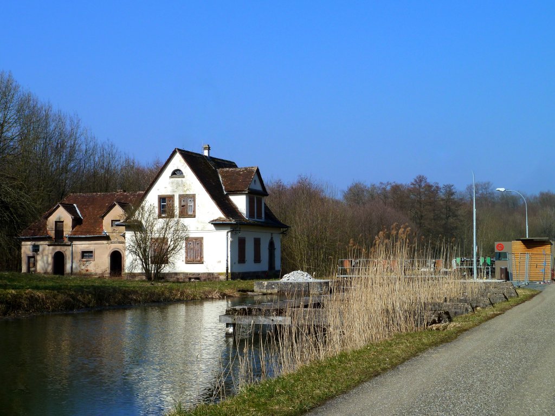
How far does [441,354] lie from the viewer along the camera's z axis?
10.0 meters

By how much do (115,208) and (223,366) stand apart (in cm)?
2886

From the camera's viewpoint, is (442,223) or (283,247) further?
(442,223)

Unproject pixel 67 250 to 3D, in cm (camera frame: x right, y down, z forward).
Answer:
(-1359, 275, 3975)

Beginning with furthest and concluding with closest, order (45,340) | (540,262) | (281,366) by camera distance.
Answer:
(540,262) > (45,340) > (281,366)

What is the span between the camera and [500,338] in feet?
38.0

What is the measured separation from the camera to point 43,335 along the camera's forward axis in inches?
626

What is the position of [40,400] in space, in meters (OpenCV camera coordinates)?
(-3.68, 2.99, 9.55)

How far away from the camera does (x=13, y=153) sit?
28766 millimetres

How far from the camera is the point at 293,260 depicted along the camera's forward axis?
40438 mm

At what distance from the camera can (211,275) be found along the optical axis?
3547cm

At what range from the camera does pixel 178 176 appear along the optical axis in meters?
36.8

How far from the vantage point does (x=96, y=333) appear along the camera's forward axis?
16.3 meters

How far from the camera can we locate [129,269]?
36562mm

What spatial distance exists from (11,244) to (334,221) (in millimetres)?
20289

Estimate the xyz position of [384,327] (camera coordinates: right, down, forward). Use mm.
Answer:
(2279, 2569, 13148)

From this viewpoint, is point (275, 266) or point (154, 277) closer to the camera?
point (154, 277)

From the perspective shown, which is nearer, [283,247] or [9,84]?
[9,84]

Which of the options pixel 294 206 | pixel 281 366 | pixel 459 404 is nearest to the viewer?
pixel 459 404

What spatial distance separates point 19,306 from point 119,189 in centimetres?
2571

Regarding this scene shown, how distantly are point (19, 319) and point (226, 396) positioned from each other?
12.7 meters

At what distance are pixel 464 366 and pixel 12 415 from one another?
649cm

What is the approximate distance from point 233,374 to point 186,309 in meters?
11.8
